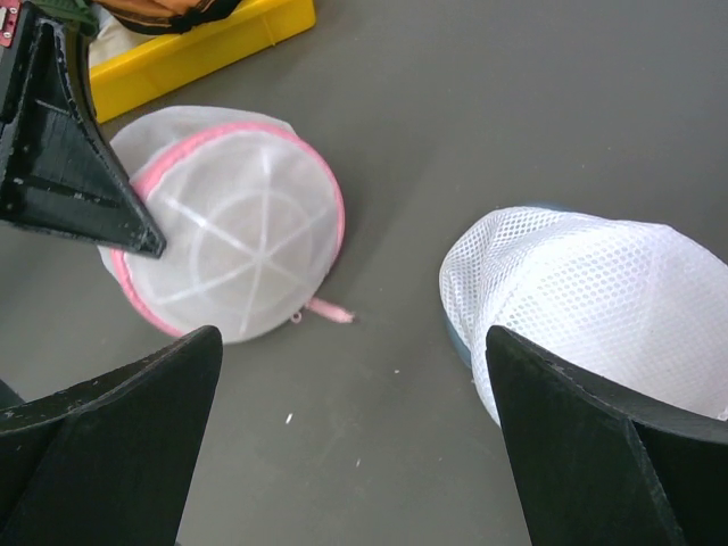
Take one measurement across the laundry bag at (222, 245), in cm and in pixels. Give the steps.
Real size ≈ 15.7 cm
Opposite edges: (215, 108), (228, 342)
Size in pixels = √((228 − 215)² + (342 − 108)²) = 234 px
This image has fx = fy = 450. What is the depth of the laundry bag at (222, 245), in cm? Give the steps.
Depth = focal length × real size / size in pixels = 450 × 15.7 / 234 = 30.2 cm
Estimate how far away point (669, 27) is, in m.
0.40
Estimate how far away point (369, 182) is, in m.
0.39
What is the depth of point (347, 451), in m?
0.33
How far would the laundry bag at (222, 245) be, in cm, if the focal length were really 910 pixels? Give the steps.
Depth = focal length × real size / size in pixels = 910 × 15.7 / 234 = 61.1 cm
